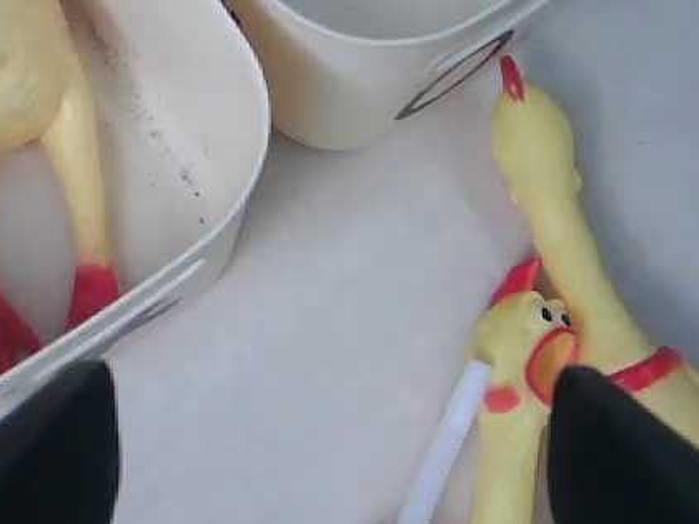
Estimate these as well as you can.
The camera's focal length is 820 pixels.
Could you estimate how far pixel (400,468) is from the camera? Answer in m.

0.386

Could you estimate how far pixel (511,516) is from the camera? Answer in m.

0.349

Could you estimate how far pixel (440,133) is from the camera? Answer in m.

0.426

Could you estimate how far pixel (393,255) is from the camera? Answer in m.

0.408

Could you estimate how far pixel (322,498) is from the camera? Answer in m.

0.379

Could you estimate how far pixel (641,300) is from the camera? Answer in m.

0.422

